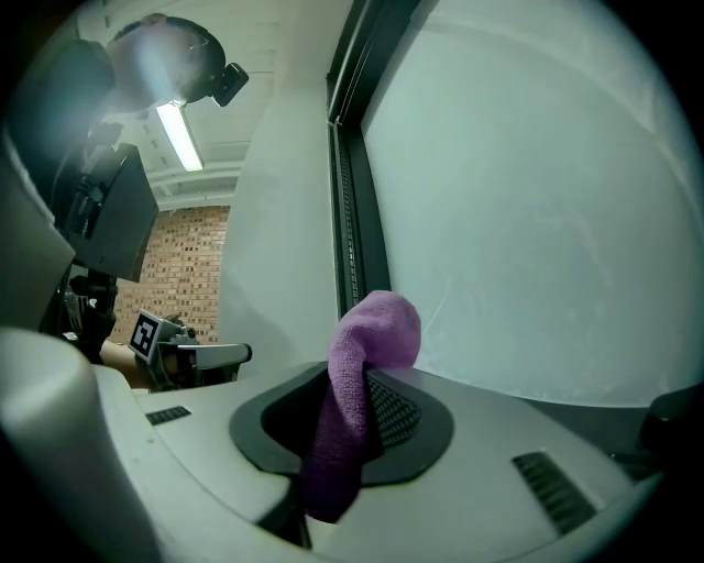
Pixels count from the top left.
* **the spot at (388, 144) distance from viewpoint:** 41.5 cm.
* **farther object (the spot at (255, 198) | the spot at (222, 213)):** The spot at (222, 213).
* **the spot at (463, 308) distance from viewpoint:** 21.9 cm.
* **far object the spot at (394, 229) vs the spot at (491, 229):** The spot at (394, 229).
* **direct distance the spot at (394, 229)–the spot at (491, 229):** 25.6 cm.
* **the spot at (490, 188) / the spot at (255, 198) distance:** 62.1 cm.
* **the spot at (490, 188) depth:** 16.8 cm.
